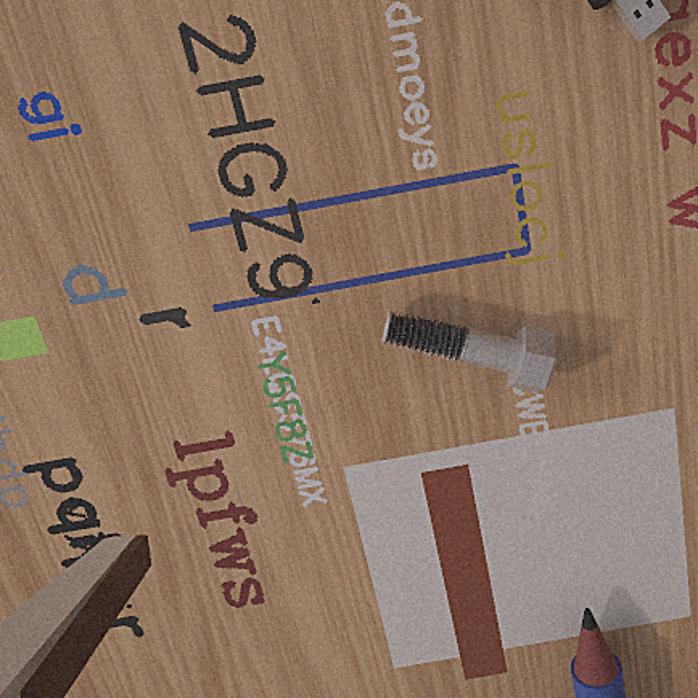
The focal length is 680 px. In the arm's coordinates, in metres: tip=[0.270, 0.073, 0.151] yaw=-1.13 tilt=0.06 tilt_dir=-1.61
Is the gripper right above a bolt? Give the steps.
Bolt: pixel (480, 348)
Where the gripper would land: (427, 306)
Gap right in the picture ≈ 0.013 m
Gap up in the picture ≈ -0.007 m
Picture right, in the arm's axes = (cos(yaw), sin(yaw)) = (cos(-1.13), sin(-1.13)) = (0.427, -0.904)
Picture up, in the arm's axes = (-sin(yaw), cos(yaw)) = (0.904, 0.427)
Move = gap right × picture right + gap up × picture up = 0.013 × (0.427, -0.904) + (-0.007) × (0.904, 0.427) = (-0.001, -0.015) m
Goal = tip + move = (0.270, 0.073) + (-0.001, -0.015) = (0.269, 0.058) m
Distance to move = √((-0.001)² + (-0.015)²) = 0.015 m
Lined up (within 0.02 m)? 0.015 < 0.02, so yes
